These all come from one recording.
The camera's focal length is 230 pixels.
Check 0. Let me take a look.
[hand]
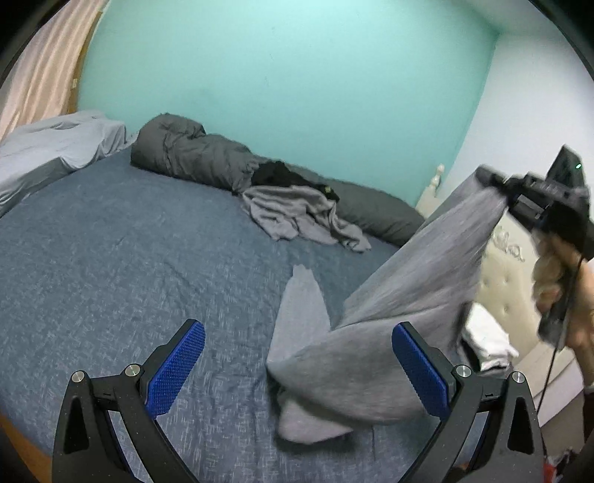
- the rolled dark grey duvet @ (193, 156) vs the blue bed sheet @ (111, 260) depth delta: 44.7cm.
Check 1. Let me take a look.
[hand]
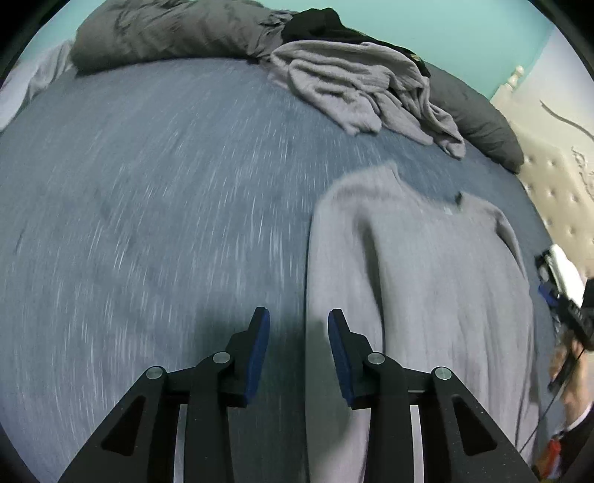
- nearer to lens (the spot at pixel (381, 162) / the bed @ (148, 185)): The bed @ (148, 185).
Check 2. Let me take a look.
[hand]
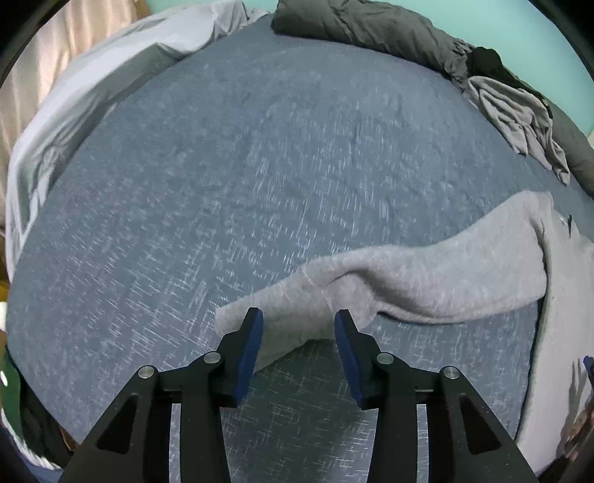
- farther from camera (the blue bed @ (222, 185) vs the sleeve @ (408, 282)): The blue bed.
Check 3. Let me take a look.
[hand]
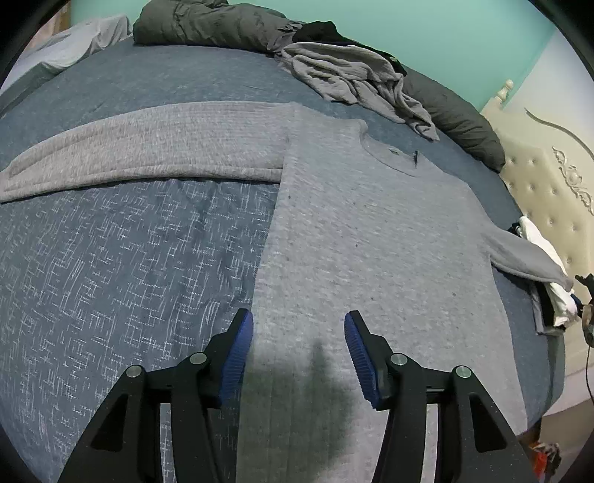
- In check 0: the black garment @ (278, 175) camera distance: 94.0cm.
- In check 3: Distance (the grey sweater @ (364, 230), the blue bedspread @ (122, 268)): 25.8cm.
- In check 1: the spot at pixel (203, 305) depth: 16.2cm.
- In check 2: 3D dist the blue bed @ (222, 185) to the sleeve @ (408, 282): 20.8cm.
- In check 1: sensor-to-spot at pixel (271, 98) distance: 33.8cm.
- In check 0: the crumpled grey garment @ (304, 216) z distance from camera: 95.8cm.
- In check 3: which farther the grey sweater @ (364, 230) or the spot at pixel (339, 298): The grey sweater @ (364, 230).
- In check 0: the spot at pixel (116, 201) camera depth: 59.2cm.
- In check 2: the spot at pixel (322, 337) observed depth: 16.7cm.
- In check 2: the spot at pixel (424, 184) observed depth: 25.5cm.
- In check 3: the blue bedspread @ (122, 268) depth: 15.5cm.
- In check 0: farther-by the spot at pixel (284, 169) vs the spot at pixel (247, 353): 55.4cm.
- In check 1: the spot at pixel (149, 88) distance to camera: 27.4cm.
